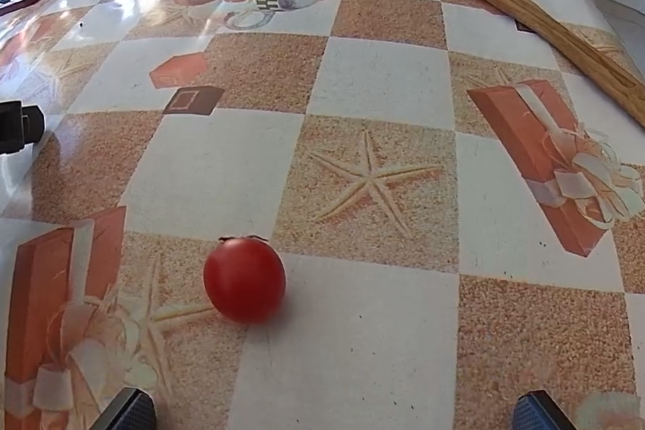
| width of the red tomato located at column 244, row 272 in scene | 23 mm. |
| line length the long wooden stick located at column 615, row 81 to the red tomato located at column 244, row 272 | 203 mm. |
| distant one of the red tomato located at column 244, row 272, the long wooden stick | The long wooden stick. |
